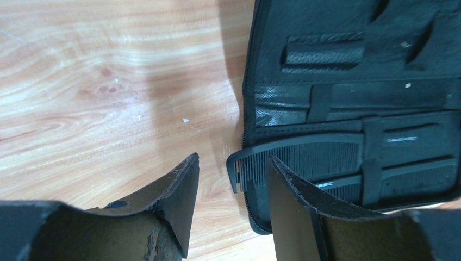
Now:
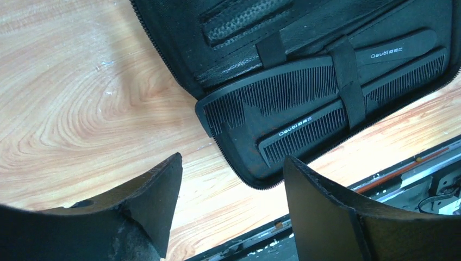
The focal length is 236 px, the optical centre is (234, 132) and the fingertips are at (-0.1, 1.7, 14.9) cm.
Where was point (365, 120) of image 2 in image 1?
[377, 204]
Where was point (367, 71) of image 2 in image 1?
[389, 155]
